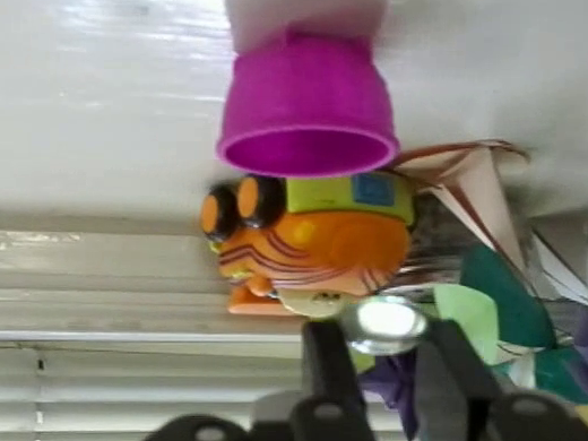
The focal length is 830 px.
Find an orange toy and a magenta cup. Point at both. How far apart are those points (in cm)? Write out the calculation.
Orange toy: pixel (308, 234), depth ~ 39.2 cm
Magenta cup: pixel (308, 102), depth ~ 24.6 cm
Difference across the image ~ 3.6 cm
Depth difference = 39.2 - 24.6 = 14.6 cm
Straight-line distance = sqrt(difference across the image**2 + depth difference**2) = sqrt(3.6**2 + 14.6**2) = 15.0 cm
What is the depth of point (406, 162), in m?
0.386
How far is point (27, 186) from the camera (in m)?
0.442
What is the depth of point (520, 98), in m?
0.315
